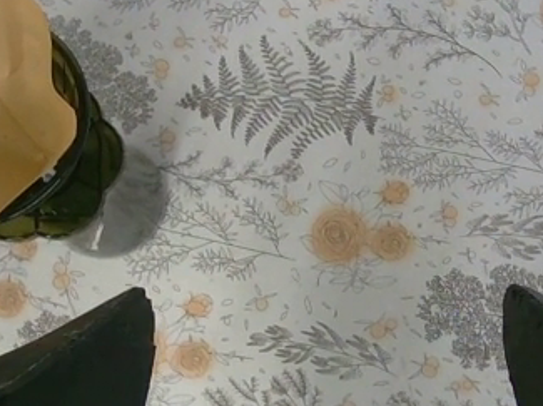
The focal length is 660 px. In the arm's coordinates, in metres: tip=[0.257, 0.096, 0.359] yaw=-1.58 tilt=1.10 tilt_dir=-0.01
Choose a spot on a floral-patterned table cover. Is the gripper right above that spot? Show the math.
Floral-patterned table cover: pixel (461, 54)
Spot straight below the gripper: (325, 351)
Offset right in the image ≈ 0.112 m
Offset up in the image ≈ 0.237 m
Image right, in the arm's axes = (cos(yaw), sin(yaw)) = (cos(-1.58), sin(-1.58)) = (-0.009, -1.000)
Image up, in the arm's axes = (-sin(yaw), cos(yaw)) = (1.000, -0.009)
Move = offset right × image right + offset up × image up = 0.112 × (-0.009, -1.000) + 0.237 × (1.000, -0.009) = (0.236, -0.114) m
Target = tip + move = (0.257, 0.096) + (0.236, -0.114) = (0.493, -0.018) m
Length of the move = √(0.236² + (-0.114)²) = 0.262 m
Lined up (within 0.02 m)? 0.262 ≥ 0.02, so no
